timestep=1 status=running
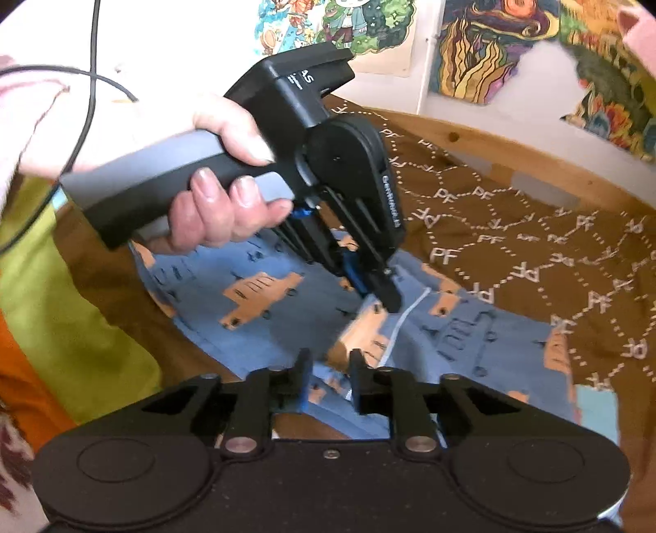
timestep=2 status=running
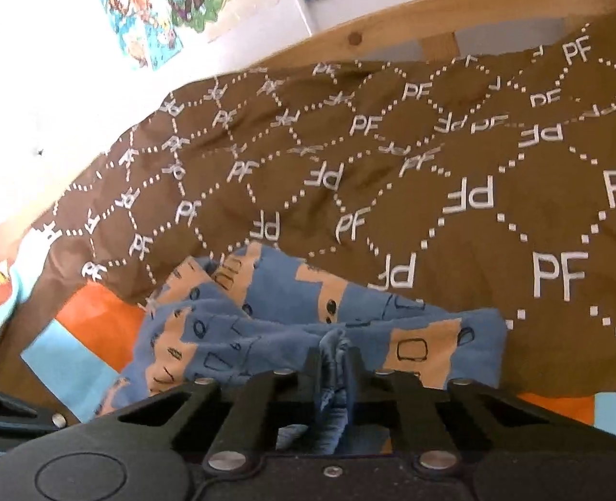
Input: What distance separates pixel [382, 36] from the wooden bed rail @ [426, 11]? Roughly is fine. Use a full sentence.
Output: Going straight from pixel [382, 36] to the wooden bed rail @ [426, 11] covers 7 cm.
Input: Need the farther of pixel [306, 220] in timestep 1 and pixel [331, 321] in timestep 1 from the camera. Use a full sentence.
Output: Looking at pixel [306, 220] in timestep 1 and pixel [331, 321] in timestep 1, the one further back is pixel [331, 321] in timestep 1.
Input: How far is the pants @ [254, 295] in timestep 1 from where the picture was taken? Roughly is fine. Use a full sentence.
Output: From the lens, the pants @ [254, 295] in timestep 1 is about 26 cm away.
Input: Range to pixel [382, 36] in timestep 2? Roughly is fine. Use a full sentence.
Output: Measured from the camera, pixel [382, 36] in timestep 2 is 41 cm away.
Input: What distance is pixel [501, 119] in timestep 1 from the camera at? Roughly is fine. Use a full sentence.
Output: Pixel [501, 119] in timestep 1 appears at a camera distance of 49 cm.
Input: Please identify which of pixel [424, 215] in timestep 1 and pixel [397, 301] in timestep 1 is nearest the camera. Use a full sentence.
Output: For pixel [424, 215] in timestep 1 versus pixel [397, 301] in timestep 1, closer to the camera is pixel [397, 301] in timestep 1.
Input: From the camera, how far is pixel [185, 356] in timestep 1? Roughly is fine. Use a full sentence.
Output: From the lens, pixel [185, 356] in timestep 1 is about 19 cm away.
